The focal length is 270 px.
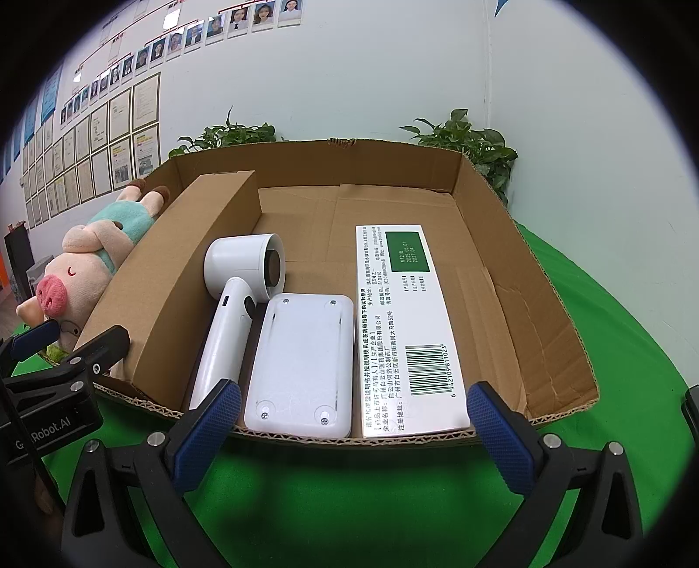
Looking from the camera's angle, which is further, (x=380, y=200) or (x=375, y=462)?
(x=380, y=200)

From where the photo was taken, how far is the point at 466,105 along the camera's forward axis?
78.7cm

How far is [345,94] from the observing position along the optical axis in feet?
2.661

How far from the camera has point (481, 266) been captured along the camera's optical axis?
239 mm

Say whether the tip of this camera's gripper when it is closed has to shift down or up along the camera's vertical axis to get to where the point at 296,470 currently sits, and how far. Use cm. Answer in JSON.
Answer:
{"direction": "down", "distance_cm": 6.3}

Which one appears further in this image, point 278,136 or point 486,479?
point 278,136

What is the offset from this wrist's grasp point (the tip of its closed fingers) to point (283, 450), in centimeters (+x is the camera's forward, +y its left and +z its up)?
(0.9, 4.1, -5.4)

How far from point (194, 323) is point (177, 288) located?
0.101 ft

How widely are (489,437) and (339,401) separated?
0.072 meters

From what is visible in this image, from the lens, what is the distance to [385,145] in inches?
11.48

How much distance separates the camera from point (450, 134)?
0.743 meters

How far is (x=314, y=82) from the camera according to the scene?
78.5cm

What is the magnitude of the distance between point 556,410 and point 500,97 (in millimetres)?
1068

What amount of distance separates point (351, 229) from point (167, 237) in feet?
0.570

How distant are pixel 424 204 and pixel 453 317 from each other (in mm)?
172

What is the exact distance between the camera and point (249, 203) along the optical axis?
0.810 ft

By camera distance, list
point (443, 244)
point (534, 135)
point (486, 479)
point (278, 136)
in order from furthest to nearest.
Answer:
point (278, 136) > point (534, 135) > point (443, 244) > point (486, 479)

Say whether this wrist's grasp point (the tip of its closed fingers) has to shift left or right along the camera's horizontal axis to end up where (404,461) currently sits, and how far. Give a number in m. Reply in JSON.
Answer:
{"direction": "right", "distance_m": 0.030}

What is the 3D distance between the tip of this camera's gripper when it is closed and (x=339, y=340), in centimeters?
2.4

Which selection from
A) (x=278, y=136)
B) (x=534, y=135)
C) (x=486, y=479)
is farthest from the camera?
(x=278, y=136)

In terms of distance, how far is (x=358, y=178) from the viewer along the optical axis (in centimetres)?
32.7

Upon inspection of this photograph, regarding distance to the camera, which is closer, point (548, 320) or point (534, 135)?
point (548, 320)

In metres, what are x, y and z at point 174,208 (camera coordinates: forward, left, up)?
(0.197, 0.162, 0.083)

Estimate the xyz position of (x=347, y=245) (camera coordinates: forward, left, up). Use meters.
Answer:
(0.248, 0.003, 0.049)

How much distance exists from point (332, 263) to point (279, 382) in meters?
0.129

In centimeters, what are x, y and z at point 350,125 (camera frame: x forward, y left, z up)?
(88.2, 0.3, 66.9)

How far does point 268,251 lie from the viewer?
0.177 m
